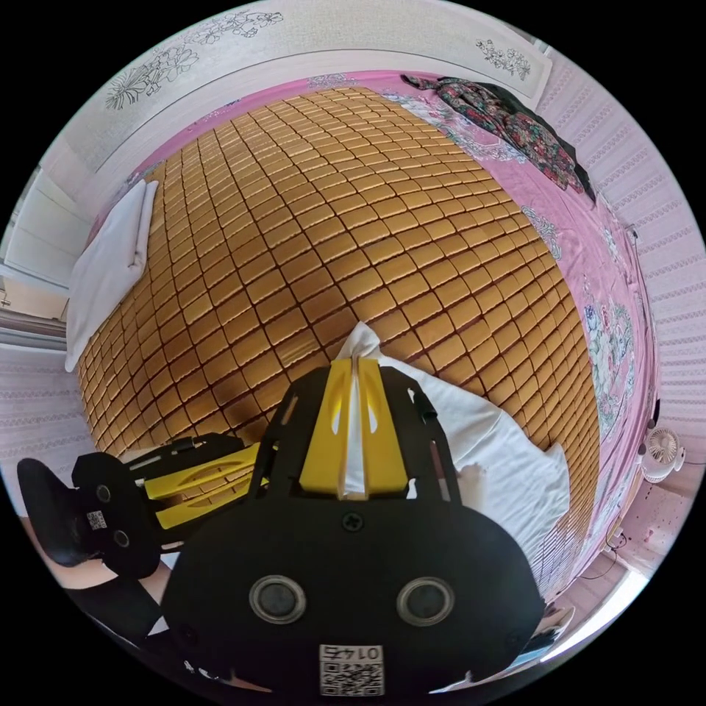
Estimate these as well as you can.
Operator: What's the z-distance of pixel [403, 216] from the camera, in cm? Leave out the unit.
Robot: 21.2
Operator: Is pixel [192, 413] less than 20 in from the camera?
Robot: Yep.
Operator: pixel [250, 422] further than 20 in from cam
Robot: Nope.
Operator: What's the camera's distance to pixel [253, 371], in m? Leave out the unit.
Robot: 0.198
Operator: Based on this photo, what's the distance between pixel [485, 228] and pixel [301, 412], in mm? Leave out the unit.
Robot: 318
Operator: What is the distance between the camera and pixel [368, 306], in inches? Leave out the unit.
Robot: 8.1
